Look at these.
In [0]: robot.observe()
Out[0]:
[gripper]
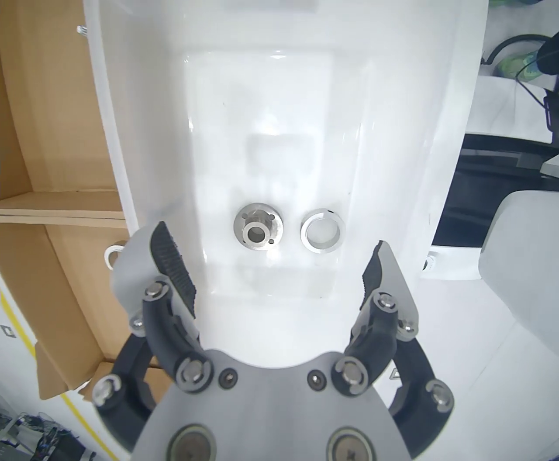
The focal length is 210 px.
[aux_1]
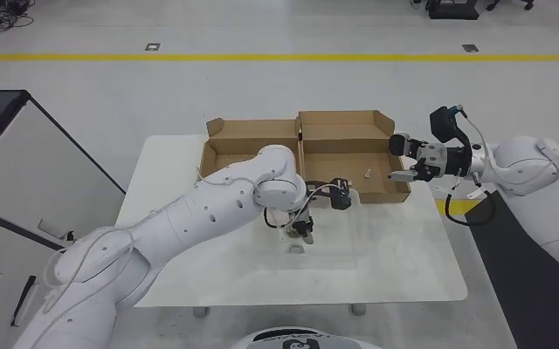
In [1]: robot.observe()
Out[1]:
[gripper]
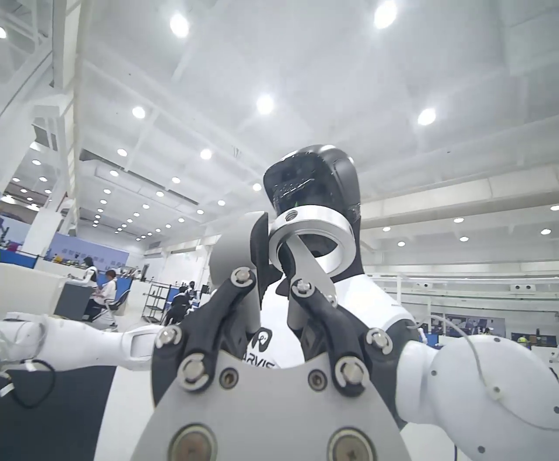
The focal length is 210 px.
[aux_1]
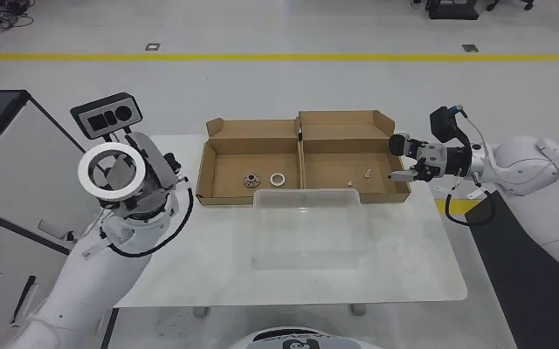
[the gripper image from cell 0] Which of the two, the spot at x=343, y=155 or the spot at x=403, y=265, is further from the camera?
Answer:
the spot at x=403, y=265
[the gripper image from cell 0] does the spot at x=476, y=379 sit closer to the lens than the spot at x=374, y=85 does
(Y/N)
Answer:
N
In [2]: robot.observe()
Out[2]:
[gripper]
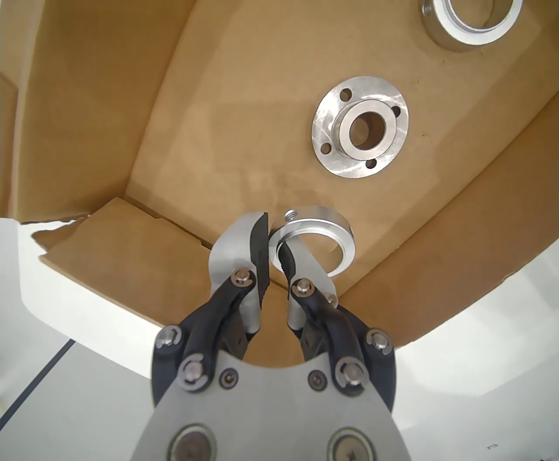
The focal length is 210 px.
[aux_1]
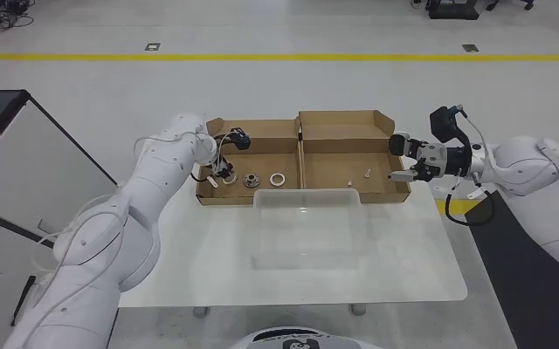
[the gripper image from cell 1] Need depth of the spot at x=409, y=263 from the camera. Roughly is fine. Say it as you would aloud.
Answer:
seven hundred sixty-nine centimetres
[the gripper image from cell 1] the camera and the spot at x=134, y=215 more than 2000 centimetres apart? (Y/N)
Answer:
N
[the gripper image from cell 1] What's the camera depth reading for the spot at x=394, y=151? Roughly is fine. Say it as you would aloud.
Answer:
five hundred fifteen centimetres
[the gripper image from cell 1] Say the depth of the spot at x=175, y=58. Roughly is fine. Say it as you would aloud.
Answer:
three hundred ninety-eight centimetres
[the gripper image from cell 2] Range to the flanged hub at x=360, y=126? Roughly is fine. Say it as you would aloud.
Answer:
thirteen centimetres
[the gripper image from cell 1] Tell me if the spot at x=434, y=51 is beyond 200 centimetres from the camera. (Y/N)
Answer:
Y
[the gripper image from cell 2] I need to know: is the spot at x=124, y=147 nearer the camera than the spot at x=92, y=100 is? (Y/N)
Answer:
N
